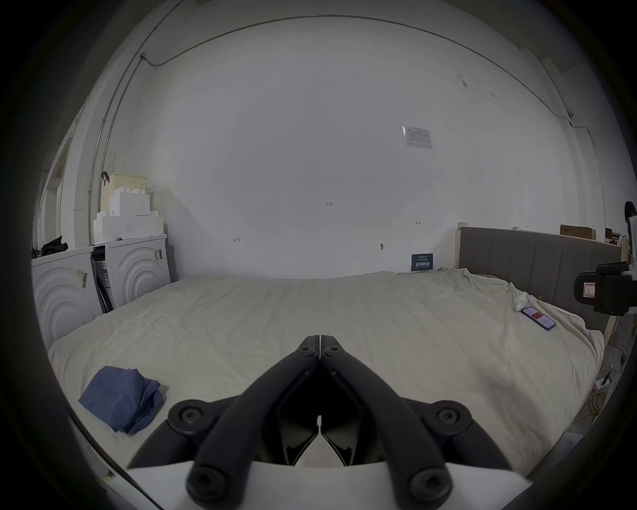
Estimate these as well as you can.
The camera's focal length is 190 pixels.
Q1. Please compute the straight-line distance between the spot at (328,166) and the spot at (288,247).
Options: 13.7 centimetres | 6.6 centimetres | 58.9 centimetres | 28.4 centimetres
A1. 58.9 centimetres

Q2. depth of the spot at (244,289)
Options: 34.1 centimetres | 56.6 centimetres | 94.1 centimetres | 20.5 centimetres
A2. 94.1 centimetres

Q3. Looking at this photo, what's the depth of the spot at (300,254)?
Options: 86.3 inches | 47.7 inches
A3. 47.7 inches

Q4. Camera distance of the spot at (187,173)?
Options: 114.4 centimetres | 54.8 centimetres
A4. 114.4 centimetres

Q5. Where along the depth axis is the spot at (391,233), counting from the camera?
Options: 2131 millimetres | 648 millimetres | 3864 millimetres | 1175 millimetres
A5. 1175 millimetres

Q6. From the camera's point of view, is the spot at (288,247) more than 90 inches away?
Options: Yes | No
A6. No

